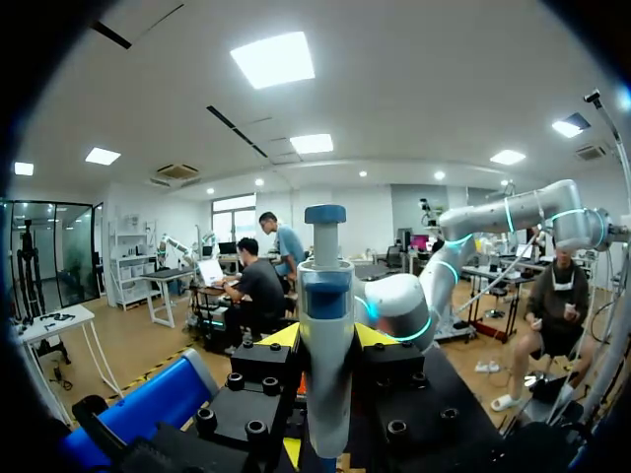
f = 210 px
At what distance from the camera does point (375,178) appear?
4813 mm
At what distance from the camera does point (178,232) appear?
4533 mm
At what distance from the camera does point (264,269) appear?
1769 mm
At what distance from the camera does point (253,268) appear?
1701 mm
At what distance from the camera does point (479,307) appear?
2598 mm
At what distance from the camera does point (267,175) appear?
4167 mm
